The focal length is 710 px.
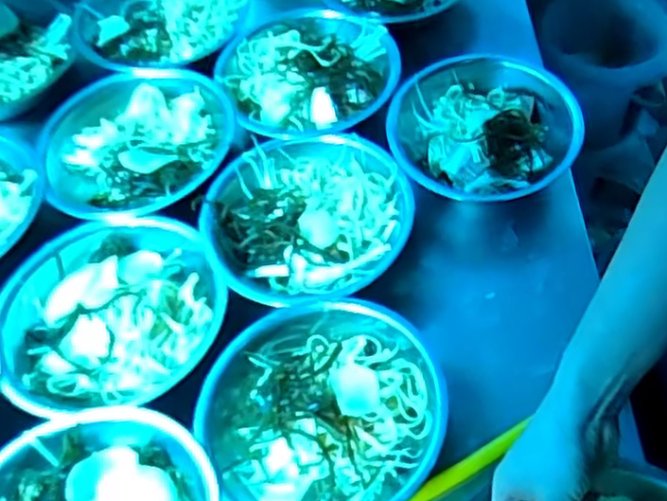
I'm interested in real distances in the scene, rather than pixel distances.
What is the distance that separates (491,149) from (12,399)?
45.7 cm

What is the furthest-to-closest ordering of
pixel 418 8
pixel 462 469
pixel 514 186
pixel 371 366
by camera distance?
1. pixel 418 8
2. pixel 514 186
3. pixel 371 366
4. pixel 462 469

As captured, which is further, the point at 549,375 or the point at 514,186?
the point at 514,186

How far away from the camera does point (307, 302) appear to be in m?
0.605

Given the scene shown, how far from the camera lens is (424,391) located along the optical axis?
560mm

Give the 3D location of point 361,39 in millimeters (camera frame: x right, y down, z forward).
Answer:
(33, -228, 776)

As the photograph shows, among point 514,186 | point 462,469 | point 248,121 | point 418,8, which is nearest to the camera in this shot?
point 462,469

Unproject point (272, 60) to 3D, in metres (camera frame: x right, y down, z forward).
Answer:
(-0.060, -0.200, 0.774)

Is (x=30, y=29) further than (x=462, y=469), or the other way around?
(x=30, y=29)

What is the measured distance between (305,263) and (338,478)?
19.0 cm

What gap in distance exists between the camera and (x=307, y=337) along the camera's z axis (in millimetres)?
611

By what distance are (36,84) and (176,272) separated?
297 mm

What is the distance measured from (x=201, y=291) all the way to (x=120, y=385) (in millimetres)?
107

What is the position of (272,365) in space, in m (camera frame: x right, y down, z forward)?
(-0.047, 0.095, 0.603)

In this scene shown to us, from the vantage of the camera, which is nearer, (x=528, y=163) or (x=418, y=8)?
(x=528, y=163)

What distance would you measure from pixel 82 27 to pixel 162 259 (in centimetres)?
32.9

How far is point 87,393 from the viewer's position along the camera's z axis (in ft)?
2.057

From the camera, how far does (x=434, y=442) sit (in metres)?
0.530

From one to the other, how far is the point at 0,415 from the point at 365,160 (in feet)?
1.199

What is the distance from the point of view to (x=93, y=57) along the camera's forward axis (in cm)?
81.3

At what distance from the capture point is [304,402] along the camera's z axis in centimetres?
56.0

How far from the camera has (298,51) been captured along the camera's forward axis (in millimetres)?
764

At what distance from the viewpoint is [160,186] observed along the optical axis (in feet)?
2.333
